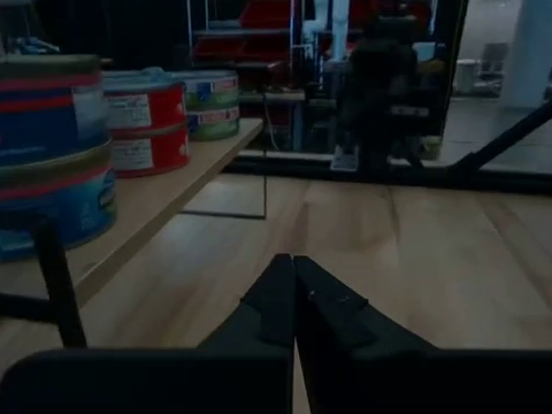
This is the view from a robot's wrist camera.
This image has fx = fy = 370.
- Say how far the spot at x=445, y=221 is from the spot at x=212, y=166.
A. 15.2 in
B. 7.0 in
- A
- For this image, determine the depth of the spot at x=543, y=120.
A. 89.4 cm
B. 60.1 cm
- B
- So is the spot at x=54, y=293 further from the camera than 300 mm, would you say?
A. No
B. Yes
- A
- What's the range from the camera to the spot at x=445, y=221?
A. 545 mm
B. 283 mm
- A
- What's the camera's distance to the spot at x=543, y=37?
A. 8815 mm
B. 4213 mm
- B
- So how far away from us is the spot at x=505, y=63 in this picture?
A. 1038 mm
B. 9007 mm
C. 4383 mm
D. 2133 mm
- C
